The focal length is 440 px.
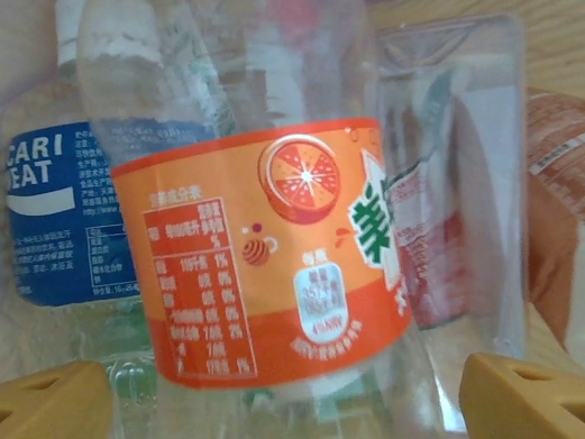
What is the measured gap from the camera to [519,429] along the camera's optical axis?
0.073 meters

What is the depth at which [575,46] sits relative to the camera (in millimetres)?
167

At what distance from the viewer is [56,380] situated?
0.080 metres

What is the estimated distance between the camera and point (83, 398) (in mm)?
83

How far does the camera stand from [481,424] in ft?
0.285

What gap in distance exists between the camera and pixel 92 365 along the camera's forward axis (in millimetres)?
87

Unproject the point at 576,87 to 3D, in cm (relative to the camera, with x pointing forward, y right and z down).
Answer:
(17.4, 11.2, -5.2)

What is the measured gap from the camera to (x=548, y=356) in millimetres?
195

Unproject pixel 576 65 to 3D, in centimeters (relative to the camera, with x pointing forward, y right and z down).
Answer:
(17.0, 11.0, -5.9)

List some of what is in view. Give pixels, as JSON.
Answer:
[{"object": "orange-label bottle", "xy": [272, 254]}]

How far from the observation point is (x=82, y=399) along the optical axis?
0.082 meters
